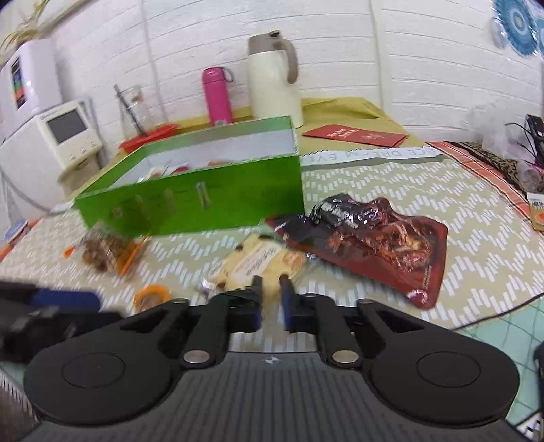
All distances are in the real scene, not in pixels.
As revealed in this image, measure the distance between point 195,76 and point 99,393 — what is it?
30.85 inches

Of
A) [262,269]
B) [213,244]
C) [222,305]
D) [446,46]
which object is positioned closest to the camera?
[222,305]

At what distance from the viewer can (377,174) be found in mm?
312

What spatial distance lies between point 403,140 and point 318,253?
0.359m

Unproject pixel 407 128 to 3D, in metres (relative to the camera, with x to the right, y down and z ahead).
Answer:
(0.421, -0.292, 0.677)

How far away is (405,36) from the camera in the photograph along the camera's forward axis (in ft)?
1.701

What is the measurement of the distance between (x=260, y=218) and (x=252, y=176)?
0.045 meters

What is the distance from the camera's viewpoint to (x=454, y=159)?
512 mm

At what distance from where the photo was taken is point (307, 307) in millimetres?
90

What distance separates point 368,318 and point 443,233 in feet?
0.548

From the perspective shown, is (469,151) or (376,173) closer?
(376,173)

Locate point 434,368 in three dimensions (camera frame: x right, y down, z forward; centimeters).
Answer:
(4.0, 3.6, 4.5)

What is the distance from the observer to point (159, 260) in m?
0.230

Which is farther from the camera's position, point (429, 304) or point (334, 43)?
point (334, 43)

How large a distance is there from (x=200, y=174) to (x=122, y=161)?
0.751 ft

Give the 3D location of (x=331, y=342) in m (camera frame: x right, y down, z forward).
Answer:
(0.016, 0.034, 0.064)

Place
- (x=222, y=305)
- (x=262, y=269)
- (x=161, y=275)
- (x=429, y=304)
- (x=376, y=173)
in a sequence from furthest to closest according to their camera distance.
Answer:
1. (x=376, y=173)
2. (x=161, y=275)
3. (x=262, y=269)
4. (x=429, y=304)
5. (x=222, y=305)

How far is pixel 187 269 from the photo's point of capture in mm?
214

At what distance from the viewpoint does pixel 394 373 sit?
0.155ft

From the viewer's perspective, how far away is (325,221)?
210 mm

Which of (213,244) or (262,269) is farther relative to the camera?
(213,244)

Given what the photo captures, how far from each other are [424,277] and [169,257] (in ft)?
0.734

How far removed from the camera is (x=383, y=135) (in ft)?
1.498
